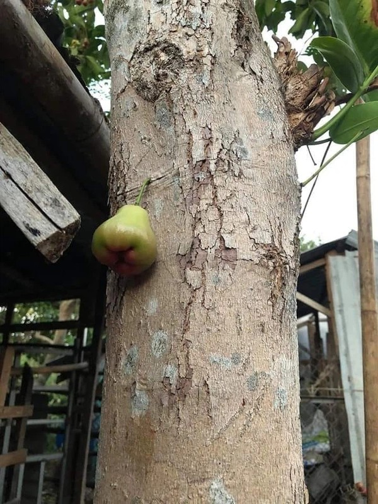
The real-world width of the green and pink fruit is close to 5.6 centimeters.
Seen from the camera, the knot on tree trunk seen at 302,92 lies at a depth of 72.7 centimeters.
Of the green and pink fruit and the green leaf seen at 341,61, the more remote from the camera is the green leaf.
